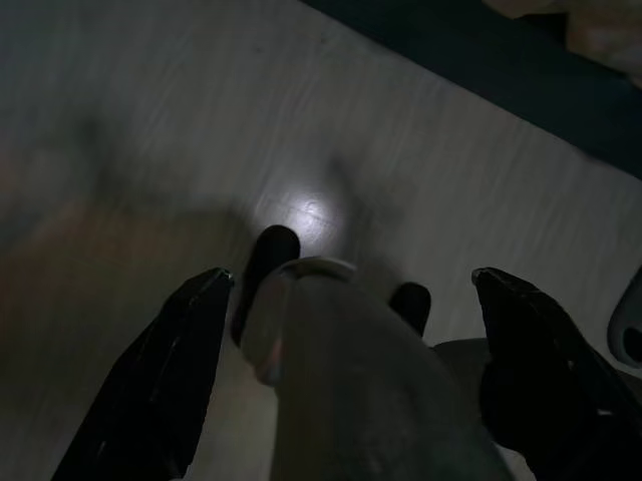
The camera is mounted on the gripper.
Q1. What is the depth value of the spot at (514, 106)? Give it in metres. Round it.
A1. 0.63 metres.

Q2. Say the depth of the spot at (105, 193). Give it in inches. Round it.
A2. 21 inches.

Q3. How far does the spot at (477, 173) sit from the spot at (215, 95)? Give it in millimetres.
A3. 406 millimetres.

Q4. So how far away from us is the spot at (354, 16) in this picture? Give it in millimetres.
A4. 559 millimetres.

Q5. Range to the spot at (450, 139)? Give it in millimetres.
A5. 622 millimetres.

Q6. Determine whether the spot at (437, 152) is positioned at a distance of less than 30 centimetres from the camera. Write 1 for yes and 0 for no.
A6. 0

